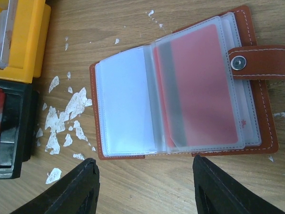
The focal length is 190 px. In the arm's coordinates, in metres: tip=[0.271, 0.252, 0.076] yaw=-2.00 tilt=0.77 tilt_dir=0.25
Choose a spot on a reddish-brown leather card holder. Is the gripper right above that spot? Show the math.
Reddish-brown leather card holder: pixel (268, 127)
Spot straight below the gripper: (184, 153)
Offset right in the picture: about 0.056 m
Offset up in the picture: about 0.020 m
Picture right, in the arm's axes = (cos(yaw), sin(yaw)) = (cos(-2.00), sin(-2.00)) = (-0.416, -0.909)
Picture up, in the arm's axes = (-sin(yaw), cos(yaw)) = (0.909, -0.416)
Move = offset right * picture right + offset up * picture up = 0.056 * (-0.416, -0.909) + 0.020 * (0.909, -0.416) = (-0.005, -0.059) m
Goal = tip + move = (0.271, 0.252) + (-0.005, -0.059) = (0.266, 0.193) m
Length of the move = sqrt((-0.005)^2 + (-0.059)^2) = 0.059 m
Lined up (within 0.02 m)? 0.059 >= 0.02, so no
